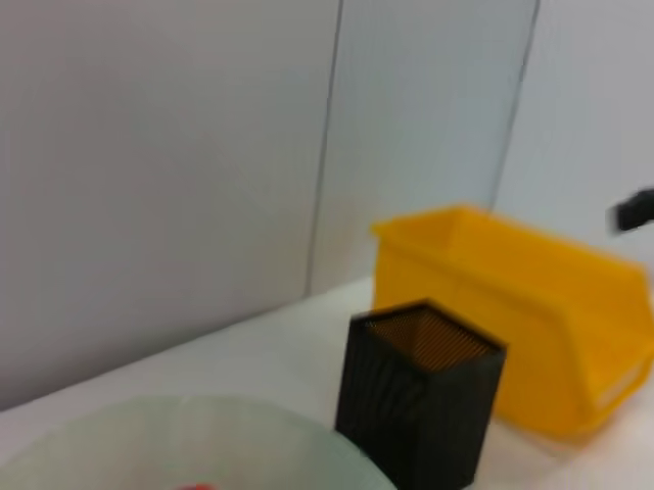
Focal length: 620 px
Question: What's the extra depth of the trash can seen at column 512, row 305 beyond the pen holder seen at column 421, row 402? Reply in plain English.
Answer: Around 10.1 cm, I think.

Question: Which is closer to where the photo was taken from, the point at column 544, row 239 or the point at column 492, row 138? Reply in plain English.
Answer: The point at column 544, row 239 is in front.

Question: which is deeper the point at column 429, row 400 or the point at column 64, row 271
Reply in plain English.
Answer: I think the point at column 64, row 271.

